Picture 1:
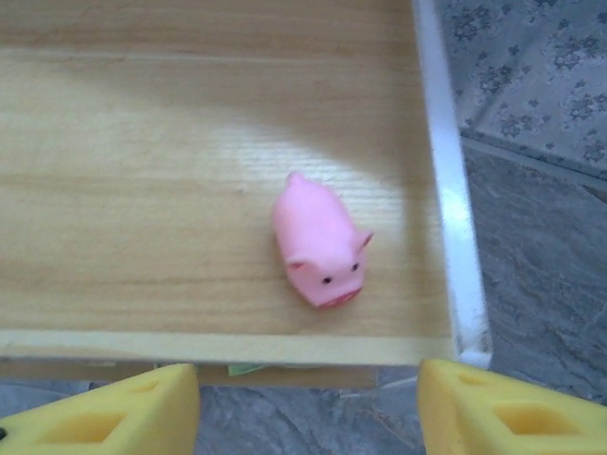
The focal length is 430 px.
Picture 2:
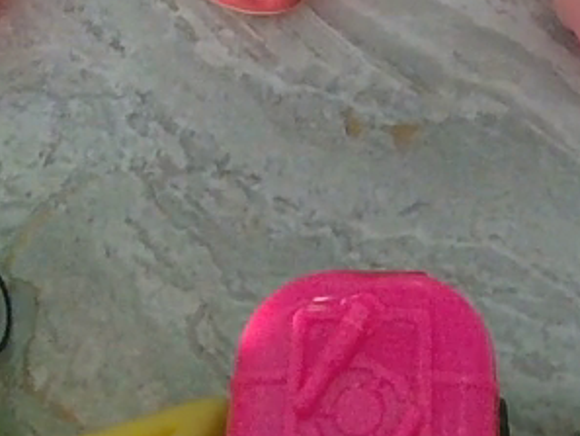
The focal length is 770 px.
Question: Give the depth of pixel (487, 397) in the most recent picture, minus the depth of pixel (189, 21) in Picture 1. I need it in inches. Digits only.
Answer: -5.9

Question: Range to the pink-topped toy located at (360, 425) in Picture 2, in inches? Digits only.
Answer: 2.7

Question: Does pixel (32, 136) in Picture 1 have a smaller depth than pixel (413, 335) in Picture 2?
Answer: no

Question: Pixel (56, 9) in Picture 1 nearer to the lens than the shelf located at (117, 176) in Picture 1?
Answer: no

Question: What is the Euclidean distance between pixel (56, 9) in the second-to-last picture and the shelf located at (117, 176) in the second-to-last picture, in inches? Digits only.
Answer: 4.4

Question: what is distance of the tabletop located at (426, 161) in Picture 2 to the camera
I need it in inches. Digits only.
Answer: 4.3

